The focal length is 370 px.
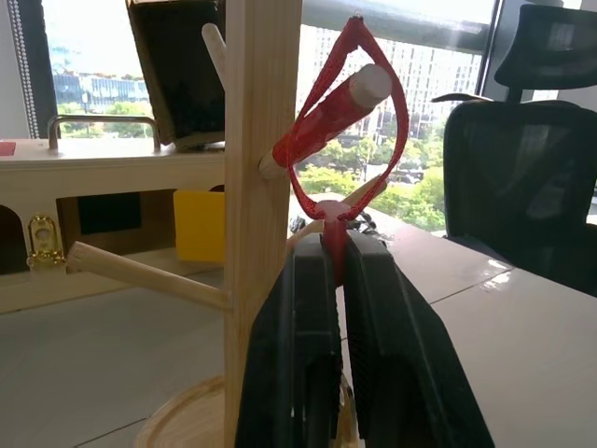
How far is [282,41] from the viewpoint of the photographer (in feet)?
0.449

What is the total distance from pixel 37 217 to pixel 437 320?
33.9 centimetres

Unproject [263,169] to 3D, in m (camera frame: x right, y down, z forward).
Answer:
(-0.014, -0.022, 0.142)

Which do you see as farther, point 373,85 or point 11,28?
point 11,28

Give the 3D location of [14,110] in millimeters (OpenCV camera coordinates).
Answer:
(-489, -198, 623)

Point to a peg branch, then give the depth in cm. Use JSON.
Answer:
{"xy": [321, 117], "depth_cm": 10.7}

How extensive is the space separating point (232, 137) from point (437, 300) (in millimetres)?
349

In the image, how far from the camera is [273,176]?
14.5 cm

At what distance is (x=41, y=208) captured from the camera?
11.87 inches

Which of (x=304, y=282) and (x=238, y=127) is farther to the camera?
(x=238, y=127)

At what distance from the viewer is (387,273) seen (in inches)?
2.94

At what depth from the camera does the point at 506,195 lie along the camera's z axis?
94.9 cm

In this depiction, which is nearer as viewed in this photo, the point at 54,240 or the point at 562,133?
the point at 54,240

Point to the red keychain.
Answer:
(348, 140)

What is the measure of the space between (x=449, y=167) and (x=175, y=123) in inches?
30.02

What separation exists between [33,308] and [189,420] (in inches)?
8.82

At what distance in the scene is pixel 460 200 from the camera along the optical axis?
3.117ft

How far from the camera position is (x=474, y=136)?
3.071ft

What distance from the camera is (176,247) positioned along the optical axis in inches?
15.01
